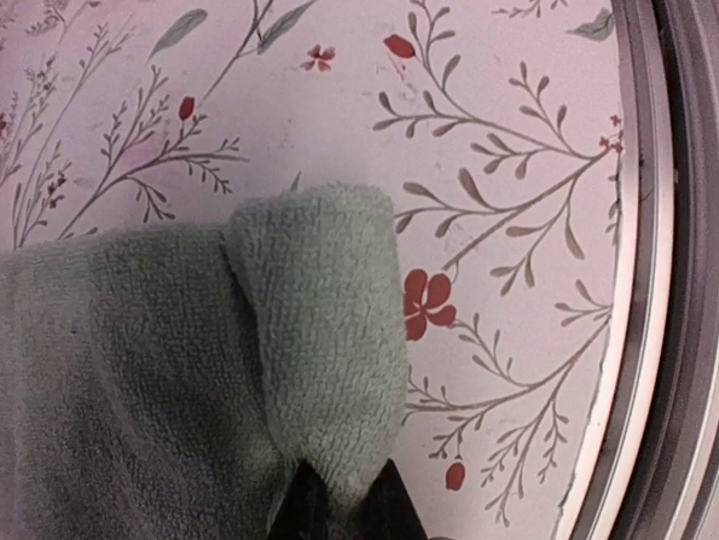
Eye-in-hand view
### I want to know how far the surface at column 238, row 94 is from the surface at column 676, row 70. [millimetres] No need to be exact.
169 millimeters

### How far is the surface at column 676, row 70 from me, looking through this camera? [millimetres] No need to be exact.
120 millimeters

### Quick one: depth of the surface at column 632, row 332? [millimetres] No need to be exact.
112 millimeters

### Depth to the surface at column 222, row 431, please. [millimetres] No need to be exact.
100 millimeters

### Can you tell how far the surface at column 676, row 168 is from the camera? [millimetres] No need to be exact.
115 millimeters

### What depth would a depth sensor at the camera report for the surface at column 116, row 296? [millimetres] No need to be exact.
108 millimeters

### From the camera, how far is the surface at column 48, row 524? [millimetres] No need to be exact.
101 millimeters

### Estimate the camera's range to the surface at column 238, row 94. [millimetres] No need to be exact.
116 millimeters

